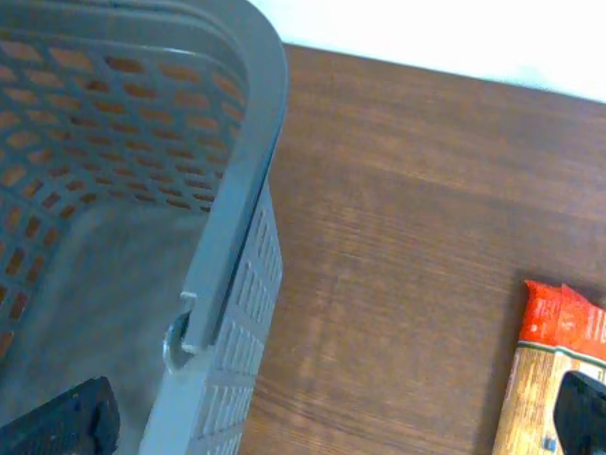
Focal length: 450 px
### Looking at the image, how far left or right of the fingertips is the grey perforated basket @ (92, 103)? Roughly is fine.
Left: 0.17 m

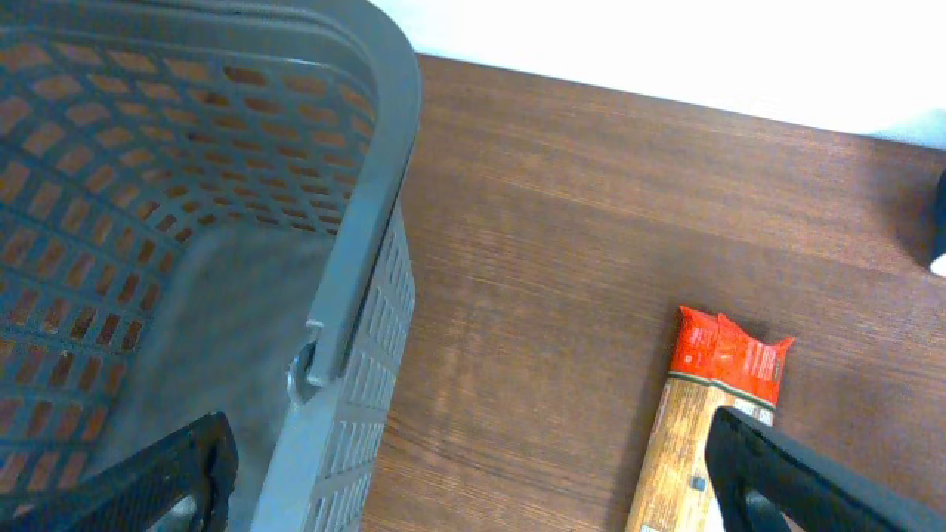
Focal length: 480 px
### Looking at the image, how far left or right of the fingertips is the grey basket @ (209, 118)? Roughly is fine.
Left: 0.18 m

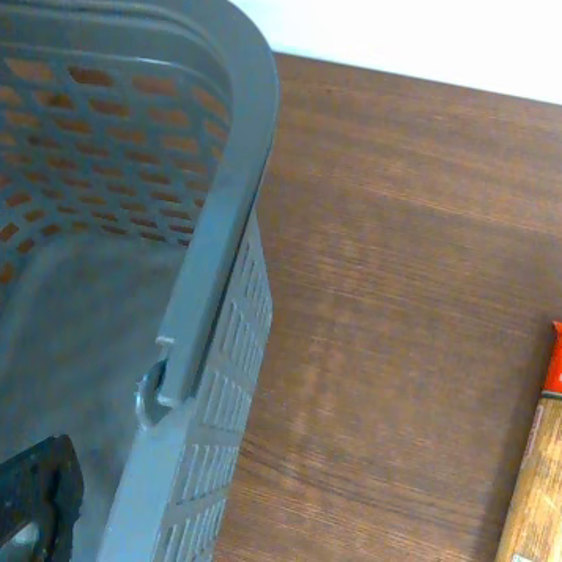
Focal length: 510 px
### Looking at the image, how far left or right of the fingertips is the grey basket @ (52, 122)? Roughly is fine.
Left: 0.18 m

